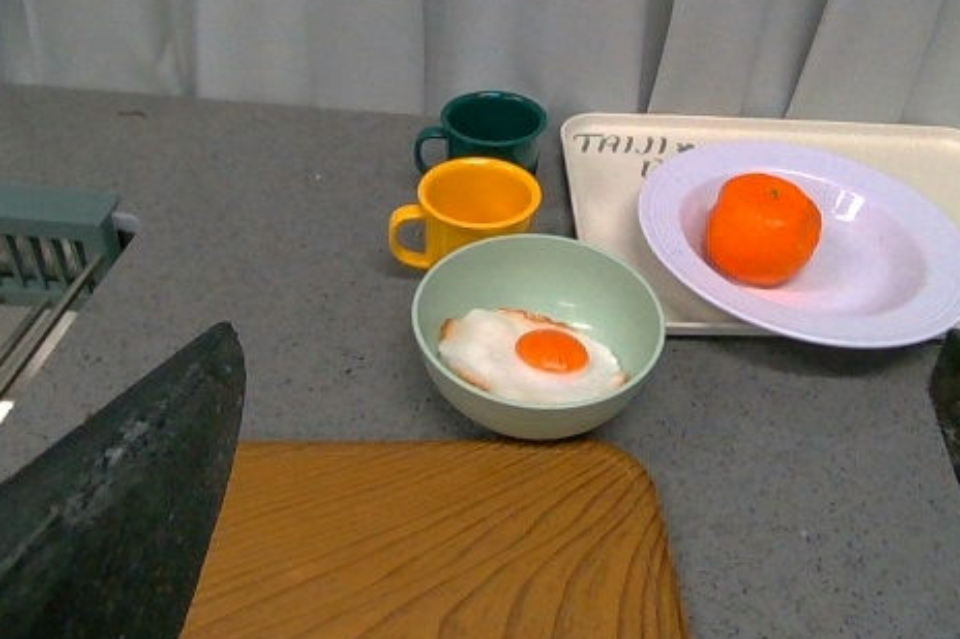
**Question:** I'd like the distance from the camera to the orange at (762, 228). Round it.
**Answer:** 21 inches

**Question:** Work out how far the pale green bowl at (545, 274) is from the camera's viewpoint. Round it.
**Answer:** 20 inches

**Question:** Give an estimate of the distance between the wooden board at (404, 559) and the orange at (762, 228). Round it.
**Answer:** 12 inches

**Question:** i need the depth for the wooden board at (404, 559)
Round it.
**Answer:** 14 inches

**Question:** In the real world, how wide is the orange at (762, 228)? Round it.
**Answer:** 3 inches

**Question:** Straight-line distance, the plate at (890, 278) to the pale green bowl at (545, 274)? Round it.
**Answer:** 10 inches

